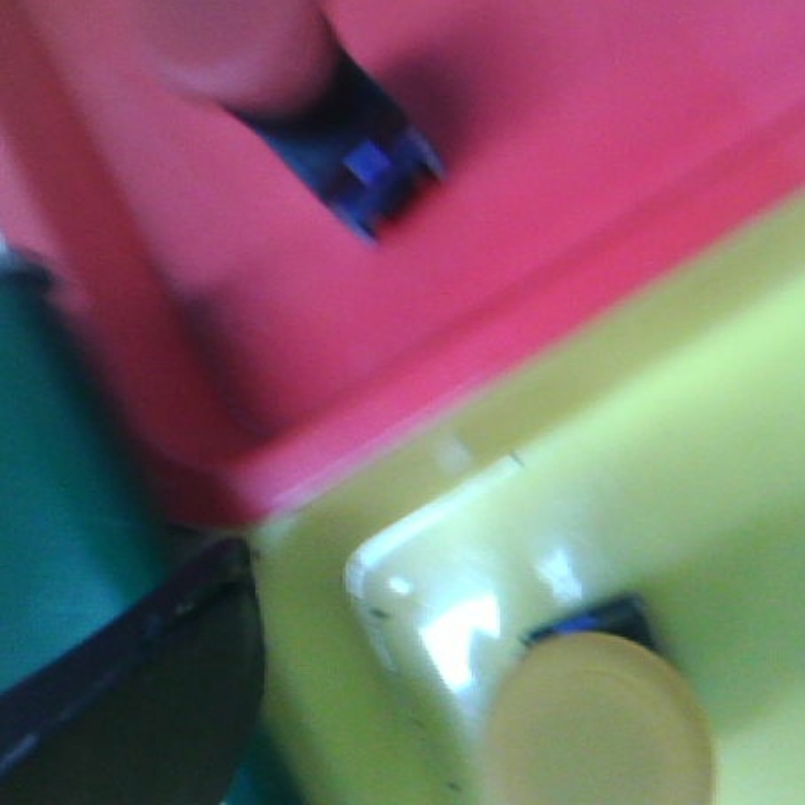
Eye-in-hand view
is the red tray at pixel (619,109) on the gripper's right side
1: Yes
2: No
1: Yes
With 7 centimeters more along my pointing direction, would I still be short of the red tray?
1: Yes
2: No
1: Yes
